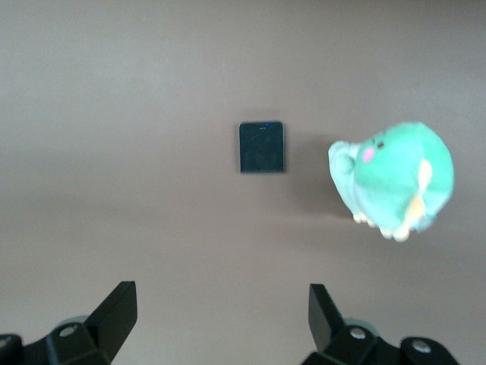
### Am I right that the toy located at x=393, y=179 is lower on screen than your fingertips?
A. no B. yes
A

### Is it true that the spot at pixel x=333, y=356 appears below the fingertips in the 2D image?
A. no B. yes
B

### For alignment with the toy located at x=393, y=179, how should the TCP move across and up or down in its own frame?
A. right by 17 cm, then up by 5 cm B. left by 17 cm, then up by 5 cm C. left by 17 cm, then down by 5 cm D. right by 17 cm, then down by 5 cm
A

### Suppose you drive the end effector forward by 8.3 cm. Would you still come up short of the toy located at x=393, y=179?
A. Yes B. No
A

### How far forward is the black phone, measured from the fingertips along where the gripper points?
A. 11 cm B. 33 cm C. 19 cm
B

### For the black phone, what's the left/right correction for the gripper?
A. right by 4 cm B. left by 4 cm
A

